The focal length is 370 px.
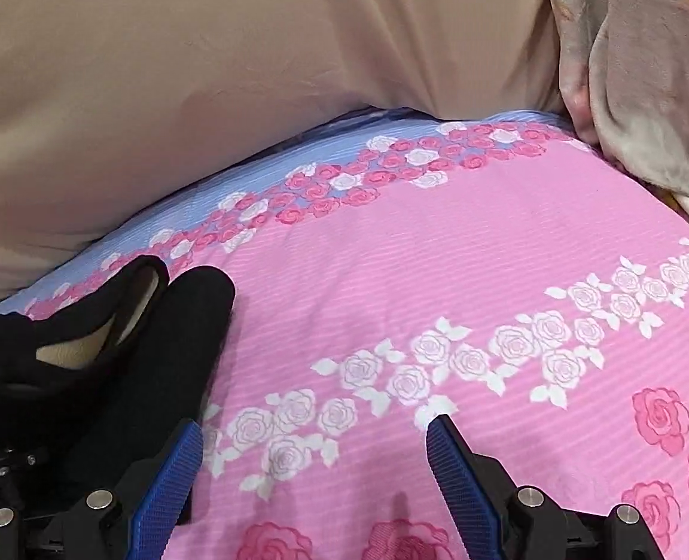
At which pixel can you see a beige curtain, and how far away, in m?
(194,75), 0.324 m

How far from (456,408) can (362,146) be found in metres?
0.336

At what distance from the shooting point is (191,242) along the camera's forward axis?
0.375 m

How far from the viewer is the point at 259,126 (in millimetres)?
411

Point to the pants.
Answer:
(146, 368)

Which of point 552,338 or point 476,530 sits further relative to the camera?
point 552,338

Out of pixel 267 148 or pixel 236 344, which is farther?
pixel 267 148

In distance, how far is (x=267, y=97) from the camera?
377 mm

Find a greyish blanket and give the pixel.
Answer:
[673,75]

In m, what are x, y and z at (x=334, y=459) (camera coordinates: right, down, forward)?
(-0.003, 0.079, 0.150)

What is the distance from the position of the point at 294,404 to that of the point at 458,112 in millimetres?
386

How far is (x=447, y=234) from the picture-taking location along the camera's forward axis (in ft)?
0.844

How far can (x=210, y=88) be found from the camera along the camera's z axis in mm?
342

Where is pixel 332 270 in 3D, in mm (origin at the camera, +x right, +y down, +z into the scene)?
(-8, -7, 260)

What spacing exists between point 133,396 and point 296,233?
192 millimetres

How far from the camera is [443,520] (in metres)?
0.116

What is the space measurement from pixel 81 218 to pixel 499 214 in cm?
51.1

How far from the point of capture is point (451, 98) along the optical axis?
0.390 metres

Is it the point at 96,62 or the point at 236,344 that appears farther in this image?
the point at 96,62

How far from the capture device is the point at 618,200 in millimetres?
245
